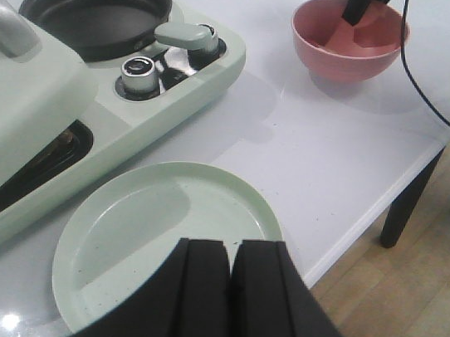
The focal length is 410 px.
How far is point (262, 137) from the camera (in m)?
0.441
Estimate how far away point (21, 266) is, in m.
0.344
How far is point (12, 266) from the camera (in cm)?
34.4
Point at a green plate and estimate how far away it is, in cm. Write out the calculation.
Location: (157, 220)
Endpoints: (52, 272), (253, 188)
Size in the image = √((253 - 52)² + (272 - 188)²) = 218 px
Actual size ≈ 17.9 cm
Distance from the camera = focal length × actual size / size in the image = 410 × 17.9 / 218 = 33.7 cm
